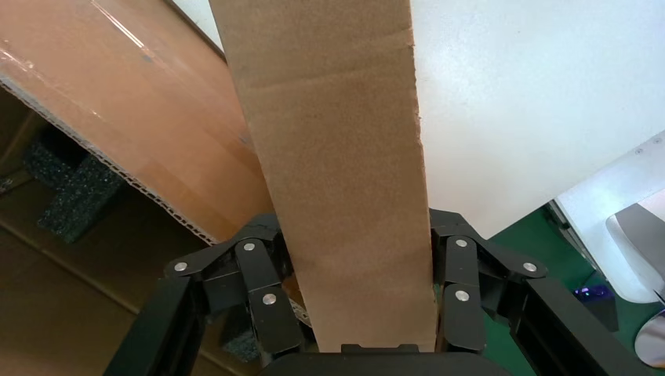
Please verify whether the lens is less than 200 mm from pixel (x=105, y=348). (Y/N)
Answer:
N
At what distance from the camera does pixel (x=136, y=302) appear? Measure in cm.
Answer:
41.1 cm
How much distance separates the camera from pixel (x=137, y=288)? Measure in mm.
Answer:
419 mm
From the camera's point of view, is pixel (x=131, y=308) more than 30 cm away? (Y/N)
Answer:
Y
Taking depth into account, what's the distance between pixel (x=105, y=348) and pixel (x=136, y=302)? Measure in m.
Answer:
0.058 m
